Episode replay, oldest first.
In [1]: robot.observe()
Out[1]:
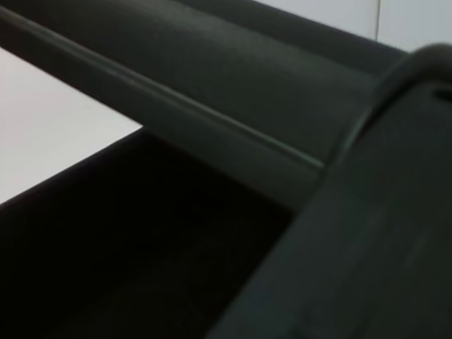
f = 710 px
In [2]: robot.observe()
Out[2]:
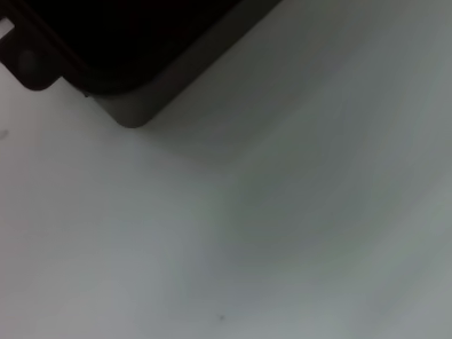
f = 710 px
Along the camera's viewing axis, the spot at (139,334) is 30.5 centimeters out.
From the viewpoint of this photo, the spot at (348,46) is 31.8 centimeters away.
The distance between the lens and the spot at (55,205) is 30.3 centimeters.
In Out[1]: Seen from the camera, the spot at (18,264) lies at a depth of 32.9 centimeters.
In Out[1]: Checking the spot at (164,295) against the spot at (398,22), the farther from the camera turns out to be the spot at (398,22).
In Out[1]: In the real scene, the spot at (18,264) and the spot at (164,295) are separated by 8.6 centimeters, point to point.
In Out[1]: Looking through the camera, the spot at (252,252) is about 39.8 centimeters away.
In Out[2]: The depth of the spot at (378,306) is 31.9 centimeters.
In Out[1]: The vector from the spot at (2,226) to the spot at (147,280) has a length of 9.9 centimeters.
